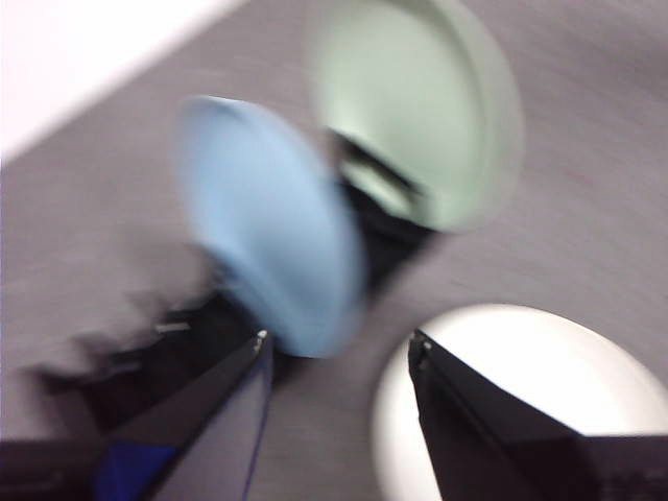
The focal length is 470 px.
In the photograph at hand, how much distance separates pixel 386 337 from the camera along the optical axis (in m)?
0.422

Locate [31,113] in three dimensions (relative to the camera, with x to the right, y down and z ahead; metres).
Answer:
(-0.404, -0.180, 0.619)

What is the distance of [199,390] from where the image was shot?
0.096 metres

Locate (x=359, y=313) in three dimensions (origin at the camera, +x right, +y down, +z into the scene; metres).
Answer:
(0.016, 0.058, 0.439)

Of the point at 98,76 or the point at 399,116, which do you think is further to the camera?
the point at 98,76

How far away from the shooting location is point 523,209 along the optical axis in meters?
0.461

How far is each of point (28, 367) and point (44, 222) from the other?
0.191 meters

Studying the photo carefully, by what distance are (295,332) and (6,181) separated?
506 mm

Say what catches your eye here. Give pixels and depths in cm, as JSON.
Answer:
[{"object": "yellow plate", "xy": [554, 365], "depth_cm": 37.6}, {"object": "blue plate", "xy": [272, 220], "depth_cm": 41.0}, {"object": "green plate", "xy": [418, 103], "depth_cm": 41.8}]

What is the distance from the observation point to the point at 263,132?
36.3cm

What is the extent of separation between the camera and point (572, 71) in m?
0.535

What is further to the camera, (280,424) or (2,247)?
(2,247)

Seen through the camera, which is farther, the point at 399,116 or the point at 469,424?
the point at 399,116

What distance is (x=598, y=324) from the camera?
1.286 ft

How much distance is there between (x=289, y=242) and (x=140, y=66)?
44.1cm

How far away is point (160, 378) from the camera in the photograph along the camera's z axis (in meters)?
0.418

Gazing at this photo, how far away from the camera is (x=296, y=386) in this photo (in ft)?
1.365

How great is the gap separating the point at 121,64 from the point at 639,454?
0.741 m
